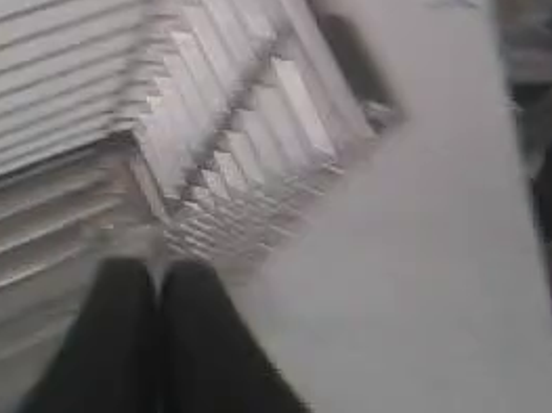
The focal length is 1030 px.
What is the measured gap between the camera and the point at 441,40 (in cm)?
60.7

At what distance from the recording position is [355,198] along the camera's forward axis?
54.1cm

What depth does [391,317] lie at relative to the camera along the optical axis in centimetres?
51.7

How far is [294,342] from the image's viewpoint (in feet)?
1.620

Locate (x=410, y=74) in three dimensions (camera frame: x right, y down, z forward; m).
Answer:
(0.075, -0.074, 0.589)

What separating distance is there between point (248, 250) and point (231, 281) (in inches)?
0.69

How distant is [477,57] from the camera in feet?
2.003

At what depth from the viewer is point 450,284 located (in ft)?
1.761

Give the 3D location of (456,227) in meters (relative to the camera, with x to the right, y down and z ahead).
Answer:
(0.092, 0.010, 0.554)

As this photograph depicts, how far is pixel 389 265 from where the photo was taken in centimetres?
53.0

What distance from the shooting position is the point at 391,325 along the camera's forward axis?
1.690ft

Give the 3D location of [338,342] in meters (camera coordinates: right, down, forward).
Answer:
(0.029, 0.063, 0.502)

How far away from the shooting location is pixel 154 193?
497 millimetres
